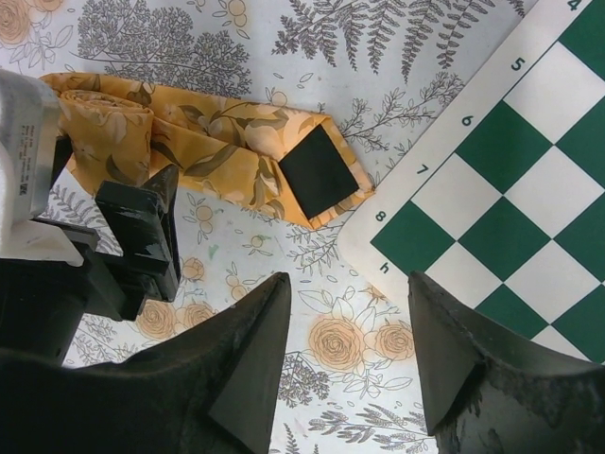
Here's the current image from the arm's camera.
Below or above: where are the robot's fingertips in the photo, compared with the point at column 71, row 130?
below
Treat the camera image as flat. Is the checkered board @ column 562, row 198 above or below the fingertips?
above
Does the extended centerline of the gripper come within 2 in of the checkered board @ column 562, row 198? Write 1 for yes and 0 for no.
0
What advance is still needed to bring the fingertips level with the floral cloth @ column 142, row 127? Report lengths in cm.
11.7 cm
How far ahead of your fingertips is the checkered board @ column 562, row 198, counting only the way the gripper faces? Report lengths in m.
0.076 m
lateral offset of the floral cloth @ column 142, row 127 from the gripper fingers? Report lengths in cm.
12.1 cm to the left
